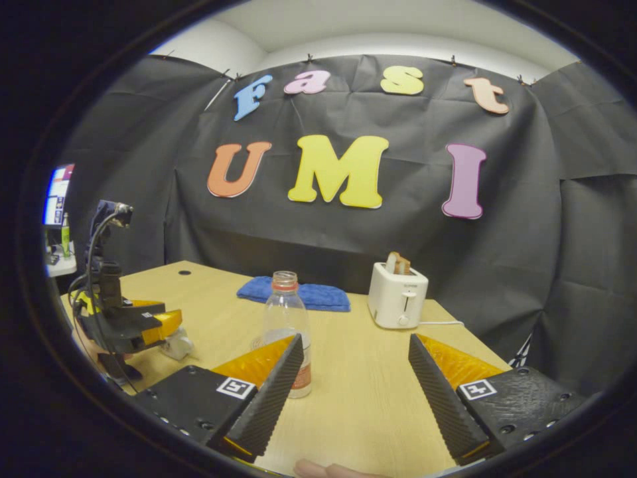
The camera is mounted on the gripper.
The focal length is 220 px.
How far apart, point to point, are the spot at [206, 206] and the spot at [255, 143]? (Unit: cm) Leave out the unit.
42.5

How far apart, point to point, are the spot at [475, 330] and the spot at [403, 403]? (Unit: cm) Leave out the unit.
56.2

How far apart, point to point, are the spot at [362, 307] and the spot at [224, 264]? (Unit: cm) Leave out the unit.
68.2

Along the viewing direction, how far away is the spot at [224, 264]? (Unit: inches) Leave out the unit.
37.8

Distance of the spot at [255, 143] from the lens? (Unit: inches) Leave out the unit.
36.0

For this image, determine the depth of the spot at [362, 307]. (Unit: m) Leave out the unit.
0.657

